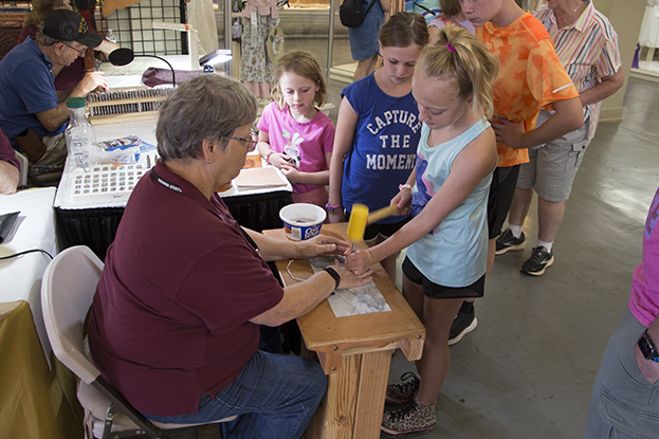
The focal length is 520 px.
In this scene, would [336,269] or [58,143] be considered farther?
[58,143]

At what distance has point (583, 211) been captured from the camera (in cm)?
405

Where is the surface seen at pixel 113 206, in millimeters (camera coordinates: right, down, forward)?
(-833, -49, 2024)

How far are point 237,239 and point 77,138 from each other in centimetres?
165

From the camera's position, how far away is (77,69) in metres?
3.37

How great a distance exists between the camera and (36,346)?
1.48 m

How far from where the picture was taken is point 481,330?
2.68m

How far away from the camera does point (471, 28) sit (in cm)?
227

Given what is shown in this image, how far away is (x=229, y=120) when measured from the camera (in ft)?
4.36

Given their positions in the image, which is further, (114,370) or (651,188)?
(651,188)

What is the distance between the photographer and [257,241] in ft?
5.71

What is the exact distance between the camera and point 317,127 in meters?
2.52

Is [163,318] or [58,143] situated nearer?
[163,318]

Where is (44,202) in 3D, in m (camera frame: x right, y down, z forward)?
(-1.09, -0.06, 2.01)

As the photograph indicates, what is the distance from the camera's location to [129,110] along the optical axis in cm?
298

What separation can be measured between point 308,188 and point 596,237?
7.45 ft

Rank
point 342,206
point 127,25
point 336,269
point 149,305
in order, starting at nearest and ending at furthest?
point 149,305, point 336,269, point 342,206, point 127,25

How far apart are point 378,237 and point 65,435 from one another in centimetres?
138

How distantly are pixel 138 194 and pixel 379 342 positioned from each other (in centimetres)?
75

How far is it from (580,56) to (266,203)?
1.89 meters

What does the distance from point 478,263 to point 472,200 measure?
0.72ft

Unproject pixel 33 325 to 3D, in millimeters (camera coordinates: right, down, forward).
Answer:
(-824, 294, 1461)

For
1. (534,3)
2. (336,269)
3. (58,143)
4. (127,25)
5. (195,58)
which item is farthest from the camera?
(534,3)
